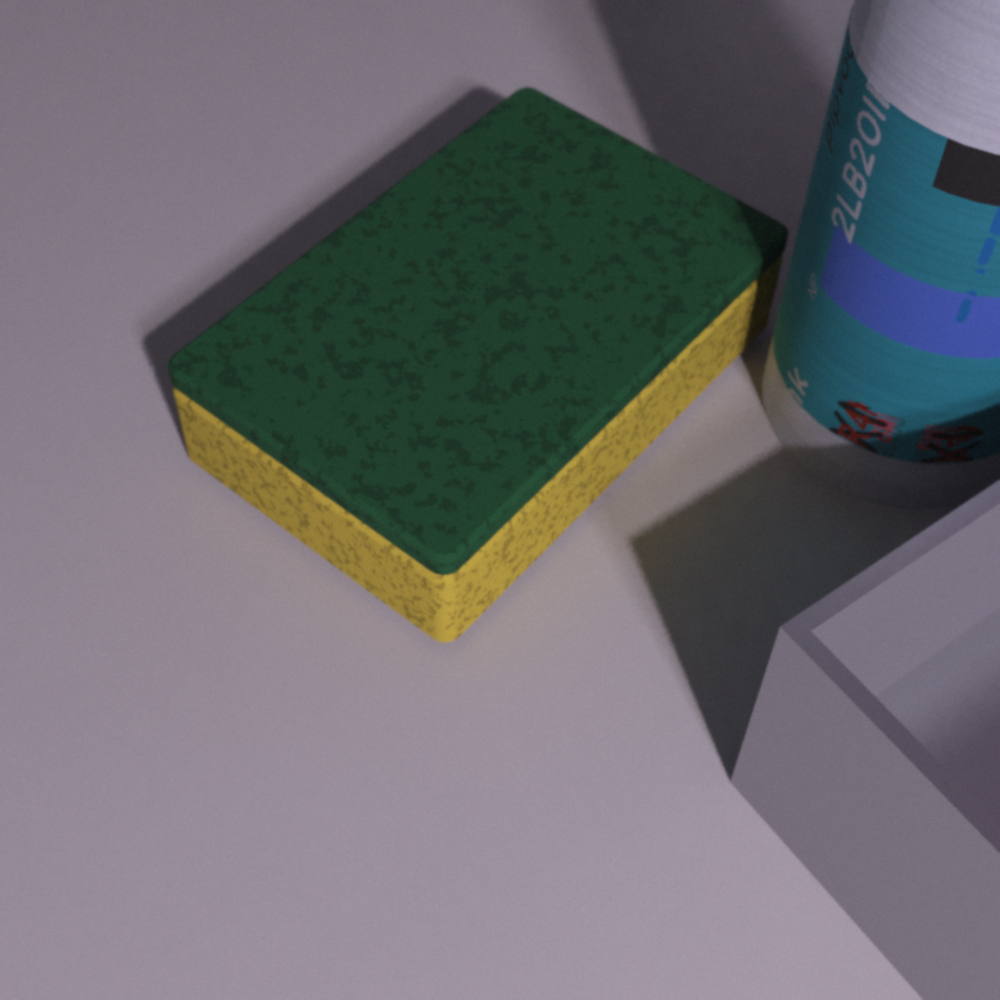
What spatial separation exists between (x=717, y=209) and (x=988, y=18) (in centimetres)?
9.7

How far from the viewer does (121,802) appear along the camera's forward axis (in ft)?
0.87

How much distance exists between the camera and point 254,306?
29.5 centimetres

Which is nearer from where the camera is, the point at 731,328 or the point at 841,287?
the point at 841,287

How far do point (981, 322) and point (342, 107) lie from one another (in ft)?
0.59

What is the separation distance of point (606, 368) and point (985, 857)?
0.384 feet

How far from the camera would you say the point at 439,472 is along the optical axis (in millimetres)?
272

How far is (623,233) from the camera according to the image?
0.31 meters

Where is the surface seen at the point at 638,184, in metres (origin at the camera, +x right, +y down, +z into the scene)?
(0.029, -0.066, 0.318)

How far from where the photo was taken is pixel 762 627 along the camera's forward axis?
289 millimetres

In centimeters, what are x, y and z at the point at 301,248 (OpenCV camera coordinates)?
(-4.5, -5.7, 34.7)

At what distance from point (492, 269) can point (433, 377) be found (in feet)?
0.10

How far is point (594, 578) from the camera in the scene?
0.29m

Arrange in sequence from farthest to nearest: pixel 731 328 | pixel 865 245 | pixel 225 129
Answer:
pixel 225 129, pixel 731 328, pixel 865 245

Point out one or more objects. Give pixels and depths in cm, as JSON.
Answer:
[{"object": "sponge", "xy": [477, 355], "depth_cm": 28.9}]

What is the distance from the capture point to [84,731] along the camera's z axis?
27.3 centimetres

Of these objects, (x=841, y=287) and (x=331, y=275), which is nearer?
(x=841, y=287)

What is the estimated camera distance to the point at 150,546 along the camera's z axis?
29.7cm
